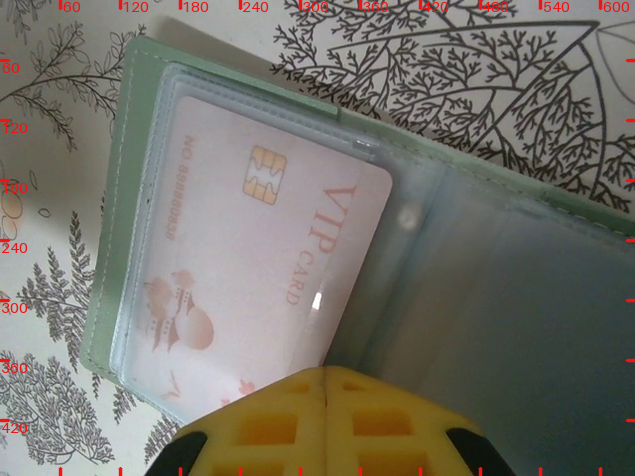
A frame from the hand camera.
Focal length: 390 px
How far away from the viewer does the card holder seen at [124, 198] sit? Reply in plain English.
It's roughly 109 millimetres from the lens.

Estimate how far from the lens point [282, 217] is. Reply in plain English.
87 millimetres.

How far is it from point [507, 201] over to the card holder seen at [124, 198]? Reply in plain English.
Just about 98 millimetres.

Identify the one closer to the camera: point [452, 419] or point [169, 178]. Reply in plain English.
Point [452, 419] is closer to the camera.

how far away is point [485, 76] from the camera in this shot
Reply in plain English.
74 millimetres, roughly.

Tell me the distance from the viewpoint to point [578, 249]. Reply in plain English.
That's 72 millimetres.

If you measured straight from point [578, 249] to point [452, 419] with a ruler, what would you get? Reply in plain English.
Roughly 39 millimetres.

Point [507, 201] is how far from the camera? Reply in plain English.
Looks like 75 millimetres.

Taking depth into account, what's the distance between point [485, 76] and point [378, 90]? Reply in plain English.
~21 millimetres

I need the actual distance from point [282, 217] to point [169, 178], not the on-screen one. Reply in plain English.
33 millimetres or so.

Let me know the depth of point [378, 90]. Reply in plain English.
Roughly 83 millimetres.

